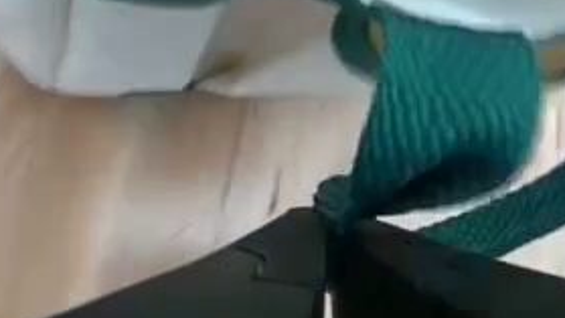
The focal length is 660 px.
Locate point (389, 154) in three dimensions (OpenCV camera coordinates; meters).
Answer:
(0.016, -0.001, 0.098)

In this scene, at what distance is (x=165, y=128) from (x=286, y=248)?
0.14 meters

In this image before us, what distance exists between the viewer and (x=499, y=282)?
0.214ft

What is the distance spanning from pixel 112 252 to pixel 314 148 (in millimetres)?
77

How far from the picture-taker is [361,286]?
81mm

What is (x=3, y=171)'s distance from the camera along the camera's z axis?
0.610ft

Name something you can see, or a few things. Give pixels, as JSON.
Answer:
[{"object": "green loop handle", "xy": [438, 106]}]

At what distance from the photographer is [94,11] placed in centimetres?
14.6

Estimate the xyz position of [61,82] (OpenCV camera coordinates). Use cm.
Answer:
(-6.2, -2.2, 18.2)

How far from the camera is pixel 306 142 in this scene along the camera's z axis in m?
0.23

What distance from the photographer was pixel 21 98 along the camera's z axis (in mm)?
191

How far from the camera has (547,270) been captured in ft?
0.87

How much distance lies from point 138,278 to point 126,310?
151mm

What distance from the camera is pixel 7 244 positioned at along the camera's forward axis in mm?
184
